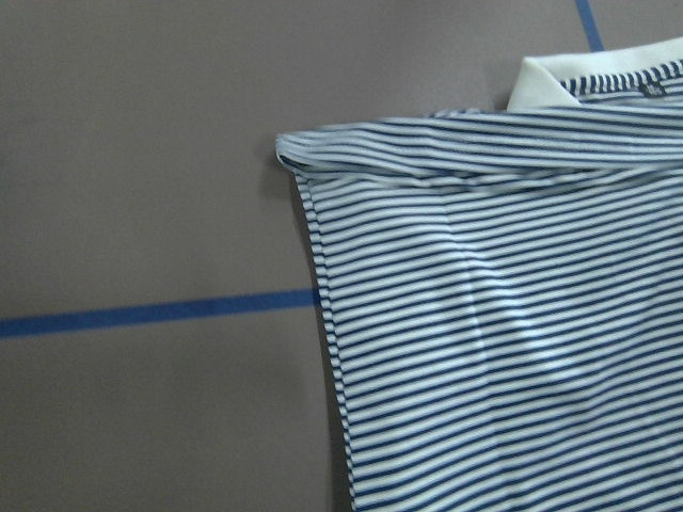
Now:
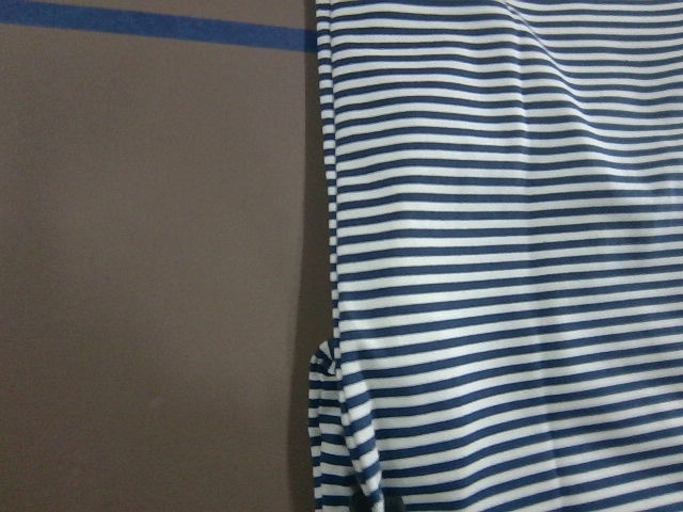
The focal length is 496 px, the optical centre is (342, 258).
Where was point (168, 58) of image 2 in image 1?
[214, 332]
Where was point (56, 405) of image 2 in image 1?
out of view
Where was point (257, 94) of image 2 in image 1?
[282, 348]
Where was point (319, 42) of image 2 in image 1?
[323, 296]
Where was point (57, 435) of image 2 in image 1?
out of view
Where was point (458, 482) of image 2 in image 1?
out of view
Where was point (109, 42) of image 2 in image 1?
[170, 328]
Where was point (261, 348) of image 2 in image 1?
out of view
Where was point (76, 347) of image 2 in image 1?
out of view
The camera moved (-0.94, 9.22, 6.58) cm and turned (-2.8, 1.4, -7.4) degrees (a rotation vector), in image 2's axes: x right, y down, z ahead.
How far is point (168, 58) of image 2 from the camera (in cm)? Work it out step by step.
Match in image 1: (214, 332)
Lens distortion: small
With the camera's turn undone = (214, 332) rotated by (2.8, -1.4, 7.4) degrees = (195, 290)
Shift in y = 290 - 58 = 232 px
Pixels from centre = 290 - 258 = 32 px
Depth = (focal length · move down - pixels from centre · move ahead) / shift = (496 · 9.22 - 32 · 6.58) / 232 = (4573.12 - 210.56) / 232 = 4362.56 / 232 = 18.8 cm
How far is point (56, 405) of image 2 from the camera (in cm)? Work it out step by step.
Match in image 1: out of view, so can't triangulate
Depth by eye ≈ 15.7 cm
